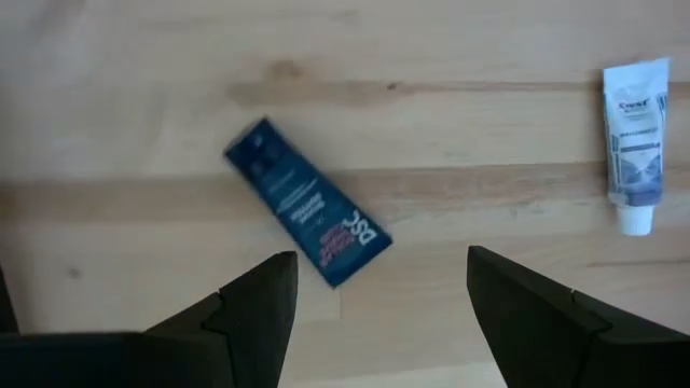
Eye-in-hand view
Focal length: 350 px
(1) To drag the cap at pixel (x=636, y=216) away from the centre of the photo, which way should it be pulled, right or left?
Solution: Right.
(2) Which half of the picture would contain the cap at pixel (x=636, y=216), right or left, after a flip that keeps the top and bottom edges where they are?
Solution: Left.
